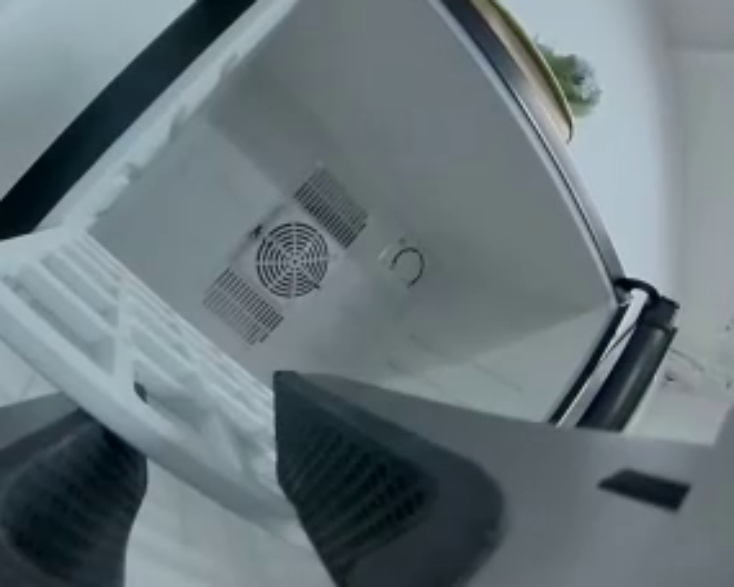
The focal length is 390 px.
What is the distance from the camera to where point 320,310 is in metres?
0.44

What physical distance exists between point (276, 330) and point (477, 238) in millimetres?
223

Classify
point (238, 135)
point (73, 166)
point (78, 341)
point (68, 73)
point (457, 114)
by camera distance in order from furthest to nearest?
1. point (68, 73)
2. point (238, 135)
3. point (457, 114)
4. point (73, 166)
5. point (78, 341)

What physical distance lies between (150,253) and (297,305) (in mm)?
165

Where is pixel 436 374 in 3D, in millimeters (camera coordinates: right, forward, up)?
(72, 430, -82)

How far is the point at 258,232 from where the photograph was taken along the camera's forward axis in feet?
1.24

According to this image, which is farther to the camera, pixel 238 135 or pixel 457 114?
pixel 238 135

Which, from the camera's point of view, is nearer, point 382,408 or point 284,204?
point 382,408

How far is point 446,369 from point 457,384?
0.072 feet

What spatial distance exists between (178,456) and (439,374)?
1.214ft

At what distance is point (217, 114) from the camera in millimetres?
322

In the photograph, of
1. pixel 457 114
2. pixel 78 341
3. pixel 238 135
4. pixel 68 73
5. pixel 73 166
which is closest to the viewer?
pixel 78 341

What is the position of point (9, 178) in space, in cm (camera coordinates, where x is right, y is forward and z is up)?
(-53.0, 39.9, 15.2)

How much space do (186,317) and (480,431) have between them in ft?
1.16

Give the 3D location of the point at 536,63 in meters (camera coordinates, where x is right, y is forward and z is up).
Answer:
(0.136, 0.266, 0.155)

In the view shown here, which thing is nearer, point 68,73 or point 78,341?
point 78,341

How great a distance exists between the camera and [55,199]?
4.79 inches

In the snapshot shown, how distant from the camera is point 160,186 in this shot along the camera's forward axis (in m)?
0.32

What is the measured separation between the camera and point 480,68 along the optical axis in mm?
219

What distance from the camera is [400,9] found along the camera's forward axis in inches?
7.87

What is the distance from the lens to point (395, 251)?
1.521 ft

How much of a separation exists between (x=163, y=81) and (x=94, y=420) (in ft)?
0.46

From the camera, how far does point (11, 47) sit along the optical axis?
328 mm
